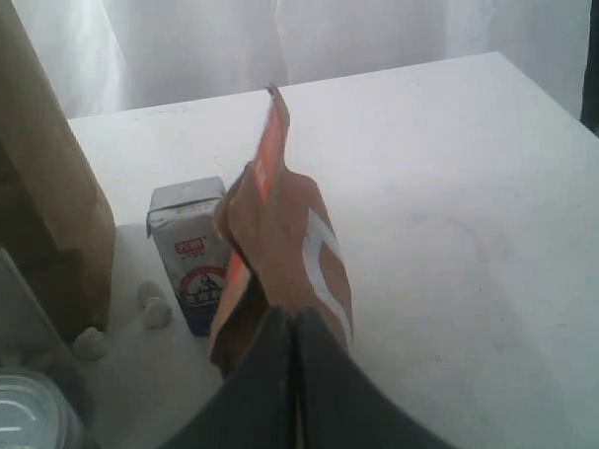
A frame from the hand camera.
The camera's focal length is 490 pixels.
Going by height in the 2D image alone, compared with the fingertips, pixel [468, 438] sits lower.
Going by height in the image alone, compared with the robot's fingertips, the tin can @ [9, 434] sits lower.
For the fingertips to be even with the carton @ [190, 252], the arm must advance 175 mm.
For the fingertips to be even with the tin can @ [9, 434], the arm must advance 34 mm.
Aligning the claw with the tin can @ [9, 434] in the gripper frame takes 97 mm to the left and 58 mm down.
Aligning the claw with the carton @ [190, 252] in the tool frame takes 58 mm to the left and 53 mm down.
